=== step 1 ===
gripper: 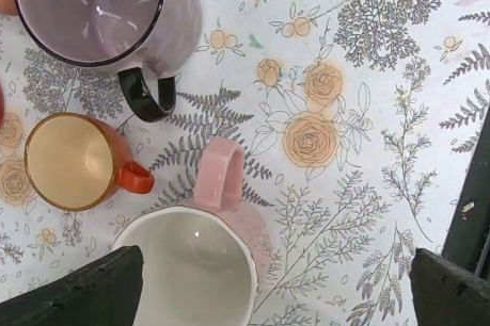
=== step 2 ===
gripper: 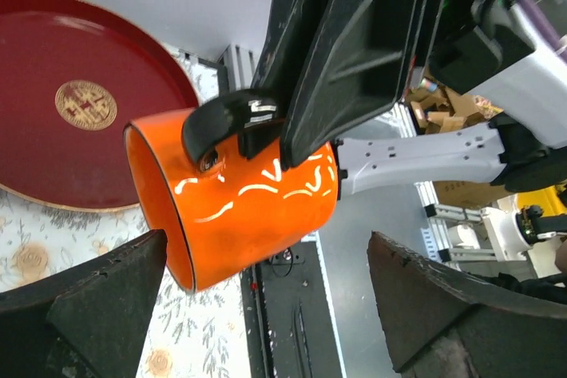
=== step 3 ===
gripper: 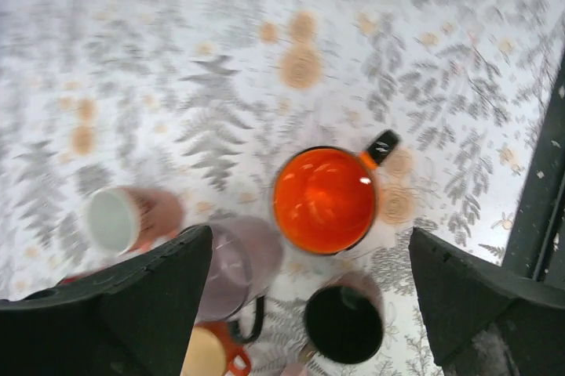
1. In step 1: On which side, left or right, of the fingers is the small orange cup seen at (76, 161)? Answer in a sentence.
To grasp the small orange cup seen at (76, 161), the jaws have to slide left.
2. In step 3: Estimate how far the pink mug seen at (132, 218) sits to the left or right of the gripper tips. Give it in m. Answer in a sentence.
The side-to-side move that centers the gripper on the pink mug seen at (132, 218) is 0.174 metres to the left.
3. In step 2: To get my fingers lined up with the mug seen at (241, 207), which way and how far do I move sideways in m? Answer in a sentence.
In the left-right direction, the mug seen at (241, 207) is displaced from the claw by 0.009 metres to the left.
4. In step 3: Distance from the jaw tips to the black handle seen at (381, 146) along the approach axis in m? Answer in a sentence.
In the gripper's forward direction, the gap from the tips to the black handle seen at (381, 146) measures 0.157 metres.
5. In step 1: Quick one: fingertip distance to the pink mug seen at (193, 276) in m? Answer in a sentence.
Measured from the fingertips, the pink mug seen at (193, 276) is 0.194 metres away.
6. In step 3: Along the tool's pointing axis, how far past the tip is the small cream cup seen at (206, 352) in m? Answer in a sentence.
Along the tool axis, the small cream cup seen at (206, 352) sits beyond the tool tip by 0.013 metres.
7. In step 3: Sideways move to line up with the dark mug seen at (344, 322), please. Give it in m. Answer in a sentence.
The lateral move that lines the hand up with the dark mug seen at (344, 322) is 0.033 metres to the right.
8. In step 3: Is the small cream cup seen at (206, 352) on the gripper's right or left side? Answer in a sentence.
Compared with the jaws, the small cream cup seen at (206, 352) is off to the left.
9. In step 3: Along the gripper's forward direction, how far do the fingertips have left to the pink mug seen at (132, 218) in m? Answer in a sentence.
In the gripper's forward direction, the gap from the tips to the pink mug seen at (132, 218) measures 0.107 metres.
